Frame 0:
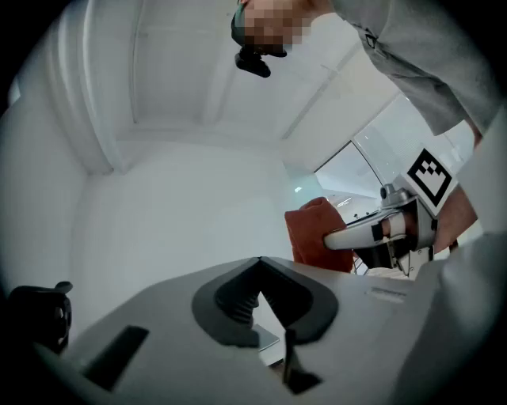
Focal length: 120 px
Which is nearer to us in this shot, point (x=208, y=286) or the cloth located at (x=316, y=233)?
Point (x=208, y=286)
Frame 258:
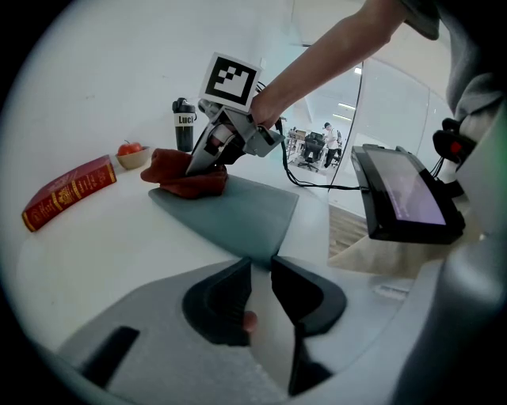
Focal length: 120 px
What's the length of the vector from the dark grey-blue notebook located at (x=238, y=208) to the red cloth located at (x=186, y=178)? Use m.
Roughly 0.097 meters
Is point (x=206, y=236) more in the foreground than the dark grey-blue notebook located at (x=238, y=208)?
Yes
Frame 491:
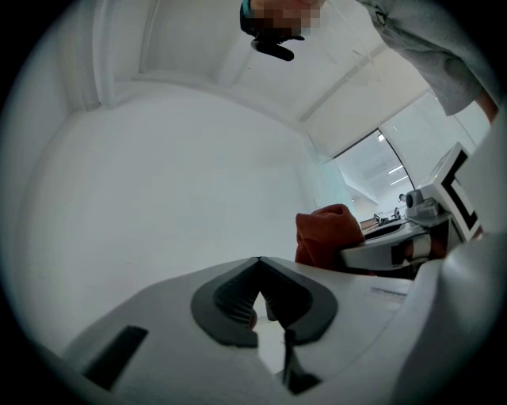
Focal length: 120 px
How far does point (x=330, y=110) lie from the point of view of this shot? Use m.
Roughly 1.324 meters
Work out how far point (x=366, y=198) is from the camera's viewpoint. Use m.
Roughly 2.770 meters
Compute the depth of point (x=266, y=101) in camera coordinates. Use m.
Roughly 1.273 meters
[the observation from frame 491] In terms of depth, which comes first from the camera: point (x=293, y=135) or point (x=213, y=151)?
Point (x=213, y=151)
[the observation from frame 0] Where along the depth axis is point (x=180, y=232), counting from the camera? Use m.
Roughly 0.860 meters
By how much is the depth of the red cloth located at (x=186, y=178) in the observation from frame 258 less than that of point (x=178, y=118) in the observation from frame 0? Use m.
1.112 meters
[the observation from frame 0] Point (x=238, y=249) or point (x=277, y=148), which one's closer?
Point (x=238, y=249)
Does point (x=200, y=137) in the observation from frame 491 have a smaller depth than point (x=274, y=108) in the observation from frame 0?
Yes
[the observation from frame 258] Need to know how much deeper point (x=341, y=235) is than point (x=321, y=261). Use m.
Roughly 1.370 meters
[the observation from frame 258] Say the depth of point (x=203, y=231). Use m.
Roughly 0.129 meters
